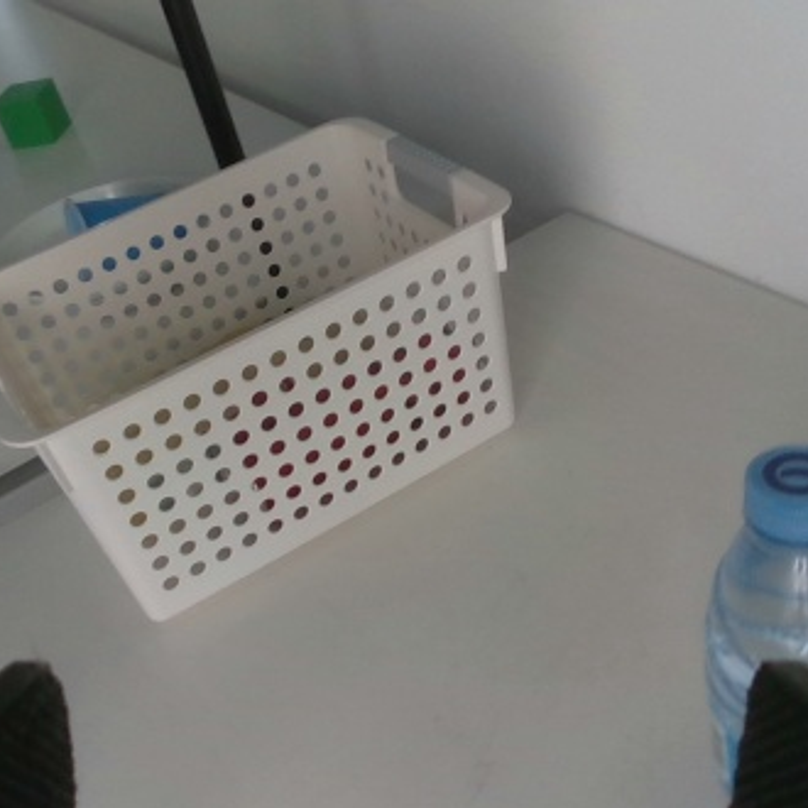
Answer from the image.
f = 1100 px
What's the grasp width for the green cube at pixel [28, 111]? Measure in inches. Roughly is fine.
3 in
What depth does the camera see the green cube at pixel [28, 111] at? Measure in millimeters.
Maybe 1084 mm.
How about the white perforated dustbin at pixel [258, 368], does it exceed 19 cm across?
Yes
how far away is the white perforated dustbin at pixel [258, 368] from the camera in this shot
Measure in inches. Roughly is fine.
The camera is 20 in from the white perforated dustbin at pixel [258, 368].
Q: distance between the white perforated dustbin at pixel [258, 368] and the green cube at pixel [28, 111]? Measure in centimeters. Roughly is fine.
Best guess: 69 cm.
